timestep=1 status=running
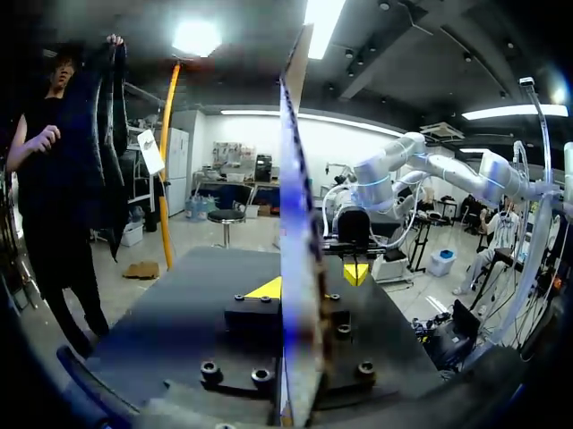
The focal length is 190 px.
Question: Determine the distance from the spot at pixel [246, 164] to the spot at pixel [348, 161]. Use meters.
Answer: approx. 2.67 metres

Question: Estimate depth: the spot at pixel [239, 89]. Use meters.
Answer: approx. 3.90 metres

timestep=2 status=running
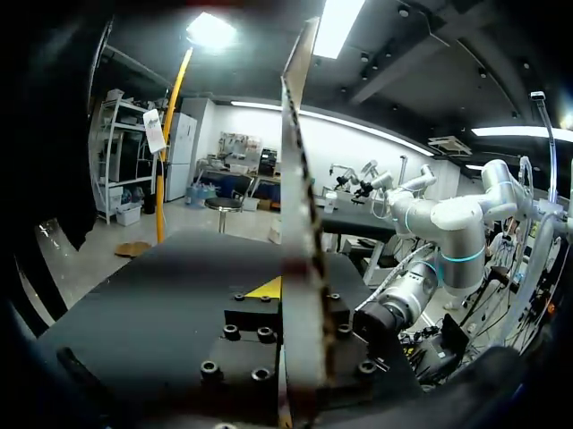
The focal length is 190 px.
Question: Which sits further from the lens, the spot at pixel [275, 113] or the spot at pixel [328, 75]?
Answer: the spot at pixel [275, 113]

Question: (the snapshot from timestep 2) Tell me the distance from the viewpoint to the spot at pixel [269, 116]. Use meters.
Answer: approx. 4.52 metres

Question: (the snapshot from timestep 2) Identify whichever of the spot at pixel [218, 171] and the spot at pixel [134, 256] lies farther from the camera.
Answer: the spot at pixel [218, 171]

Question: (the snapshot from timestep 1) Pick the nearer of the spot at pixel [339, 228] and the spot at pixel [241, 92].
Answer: the spot at pixel [339, 228]

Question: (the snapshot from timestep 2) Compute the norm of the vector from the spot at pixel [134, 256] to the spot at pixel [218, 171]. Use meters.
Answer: approx. 3.15 metres

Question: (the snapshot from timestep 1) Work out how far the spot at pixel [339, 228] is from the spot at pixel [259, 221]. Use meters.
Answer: approx. 3.59 metres

